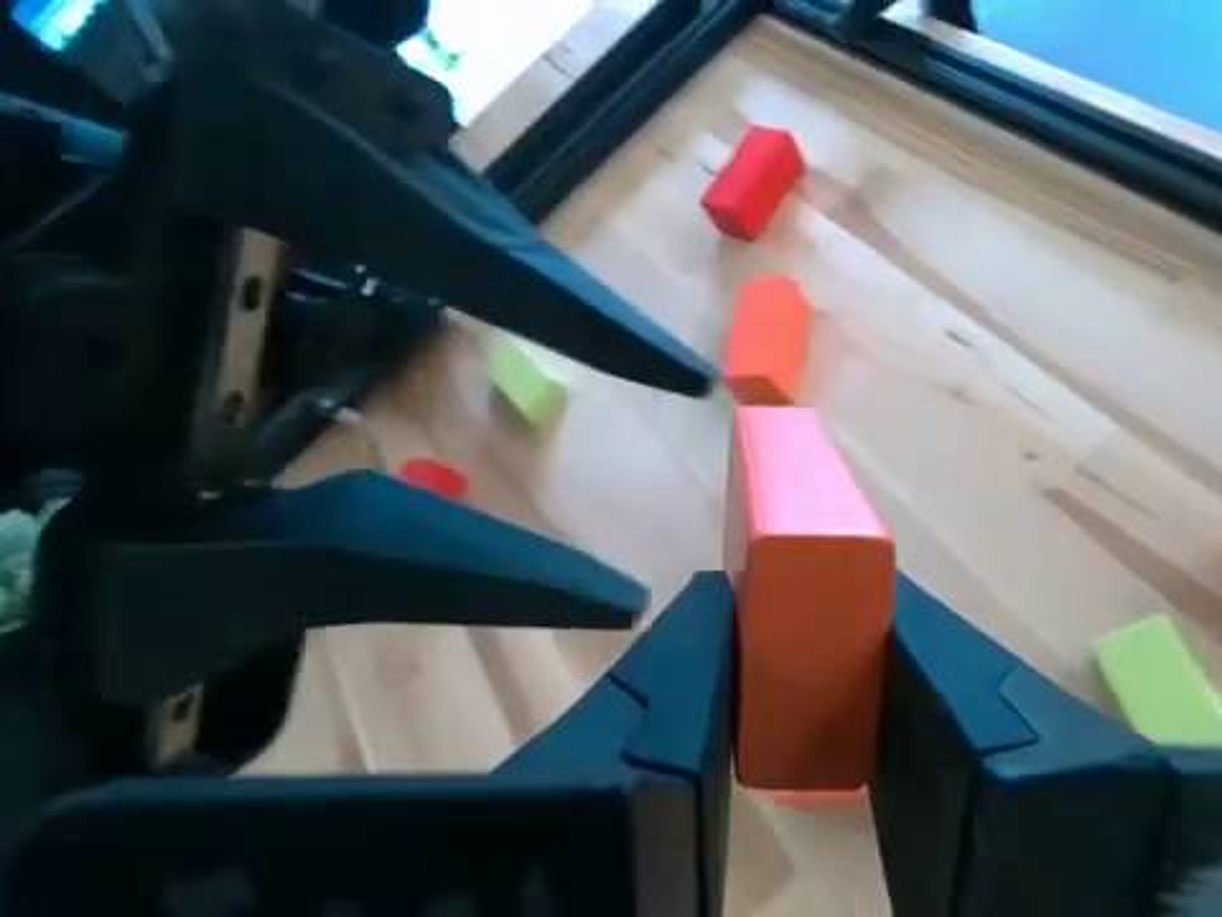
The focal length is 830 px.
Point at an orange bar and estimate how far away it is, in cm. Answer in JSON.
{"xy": [800, 599], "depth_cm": 8.5}
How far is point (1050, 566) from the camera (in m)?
0.341
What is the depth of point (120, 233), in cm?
13.7
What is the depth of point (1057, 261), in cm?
40.1
